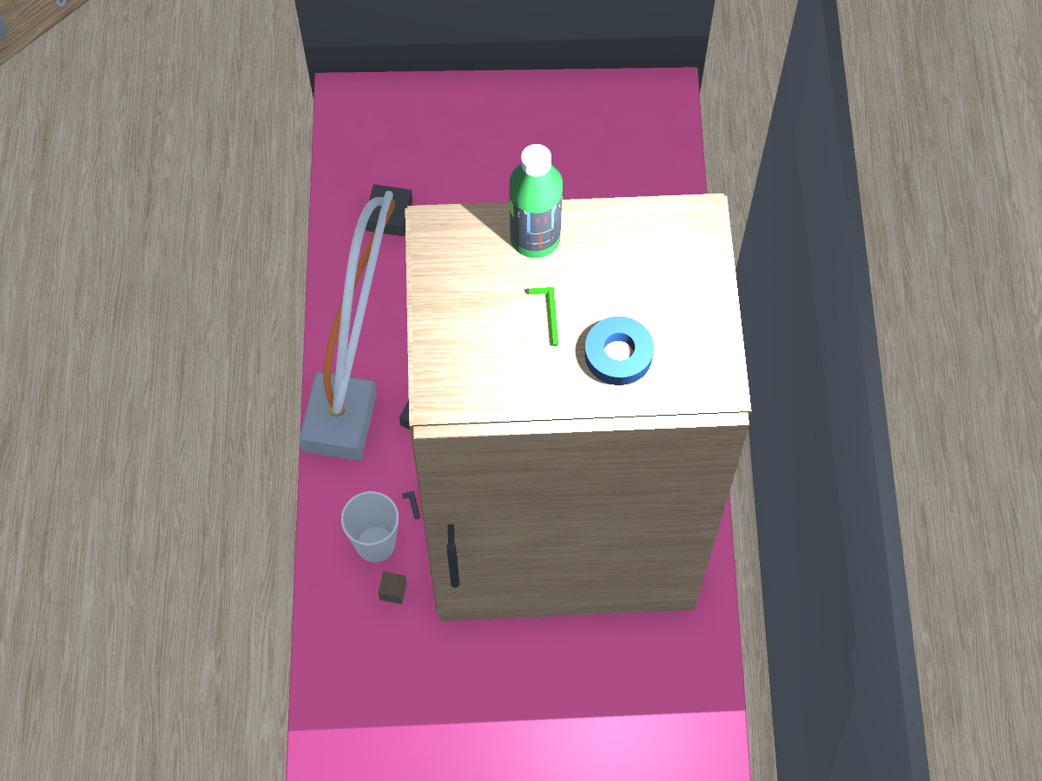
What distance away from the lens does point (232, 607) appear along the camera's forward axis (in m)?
3.007

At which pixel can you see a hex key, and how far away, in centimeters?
(412, 503), 234.6 centimeters

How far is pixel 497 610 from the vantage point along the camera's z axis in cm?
224.9

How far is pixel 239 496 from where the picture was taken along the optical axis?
3097 mm

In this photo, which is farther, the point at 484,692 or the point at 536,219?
the point at 484,692

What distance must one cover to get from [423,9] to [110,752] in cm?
135.8

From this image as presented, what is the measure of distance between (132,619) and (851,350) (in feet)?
4.733

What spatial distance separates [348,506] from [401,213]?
493mm

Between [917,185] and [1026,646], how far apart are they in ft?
3.127

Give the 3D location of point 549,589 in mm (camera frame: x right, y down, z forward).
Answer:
(36, 255, 2181)

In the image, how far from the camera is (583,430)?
1733 millimetres

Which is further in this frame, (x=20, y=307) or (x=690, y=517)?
(x=20, y=307)

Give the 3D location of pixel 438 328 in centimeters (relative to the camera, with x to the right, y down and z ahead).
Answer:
(-8.6, -6.5, 178.3)

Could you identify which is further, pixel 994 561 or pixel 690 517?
pixel 994 561

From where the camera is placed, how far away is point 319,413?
236.1 centimetres

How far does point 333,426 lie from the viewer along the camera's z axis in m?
2.352

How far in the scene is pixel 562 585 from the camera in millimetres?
2168

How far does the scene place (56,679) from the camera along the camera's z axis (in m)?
2.952
